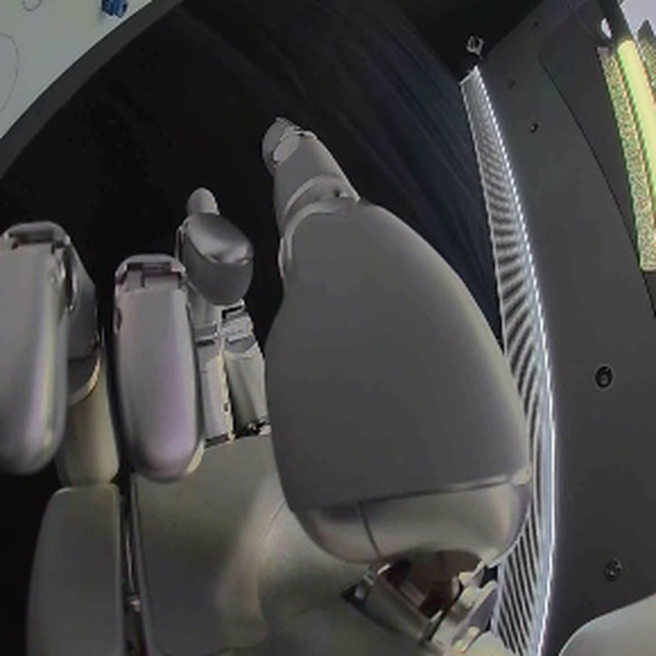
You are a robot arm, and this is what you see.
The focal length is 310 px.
Q1. Tell me: the surface at 403,179 or the surface at 525,279, which is nearer the camera?
A1. the surface at 403,179

Q2. Verify: the surface at 464,71 has smaller depth from the camera than the surface at 505,168.
A2. no

Q3. Please tell me whether the surface at 381,89 or the surface at 150,19 is farther from the camera.
A3. the surface at 381,89

Q4. Work out how far the surface at 369,39 is from the camera's viewpoint. Use meters.
A4. 1.37 m

Q5. how far is the surface at 381,89 from the surface at 505,168 in real life
Use meters.
A5. 1.15 m

